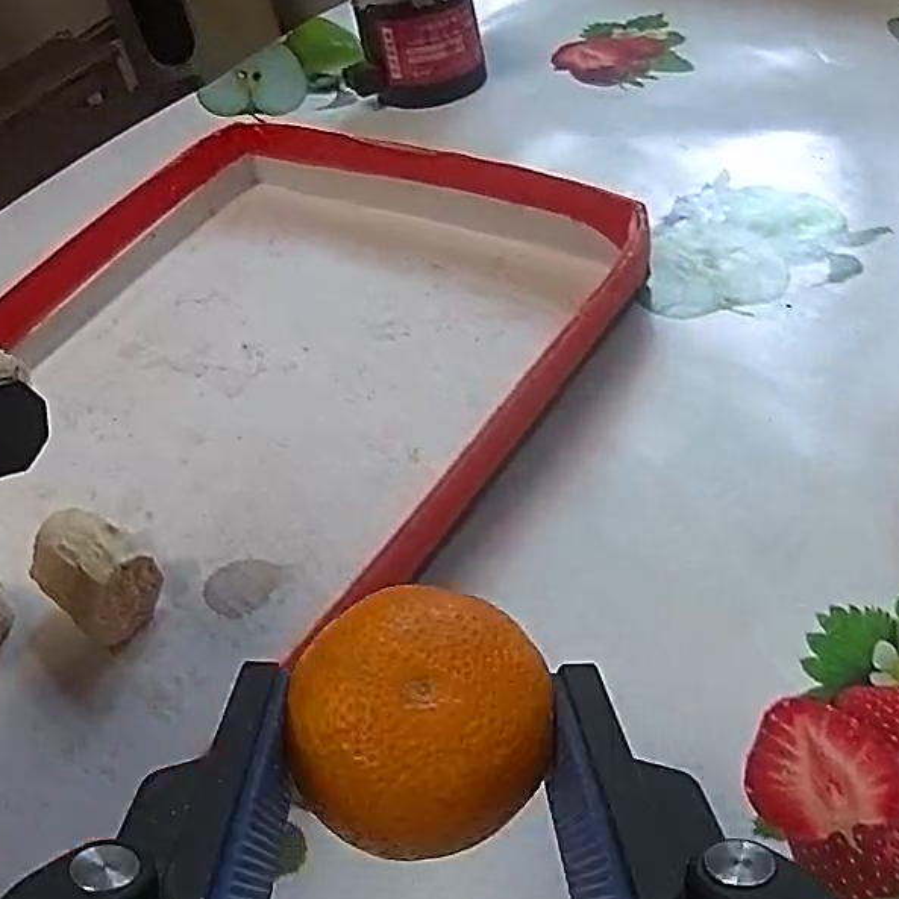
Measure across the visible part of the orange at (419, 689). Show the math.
Real span ≈ 3.4 cm
Edge pixels: (419, 585), (419, 860)
Span in the image = 860 − 585 = 275 px
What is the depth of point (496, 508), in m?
0.255
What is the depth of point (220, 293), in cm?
34.8
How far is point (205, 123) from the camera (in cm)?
43.3
